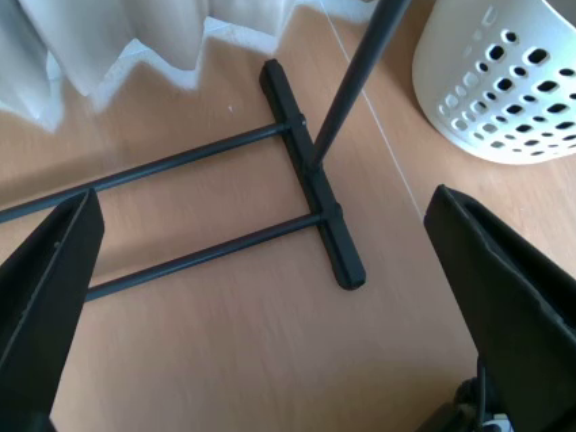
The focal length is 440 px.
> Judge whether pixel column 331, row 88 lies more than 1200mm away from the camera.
no
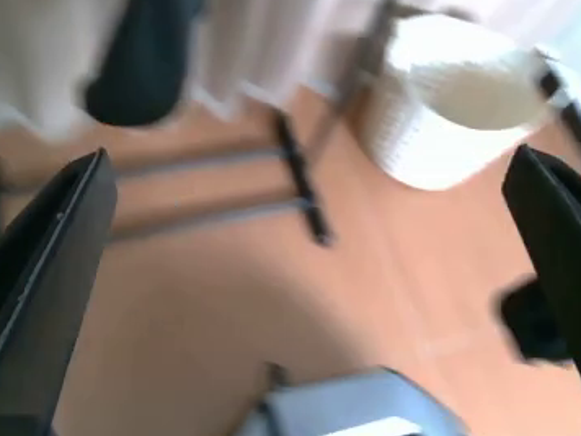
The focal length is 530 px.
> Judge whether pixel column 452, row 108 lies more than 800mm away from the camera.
yes
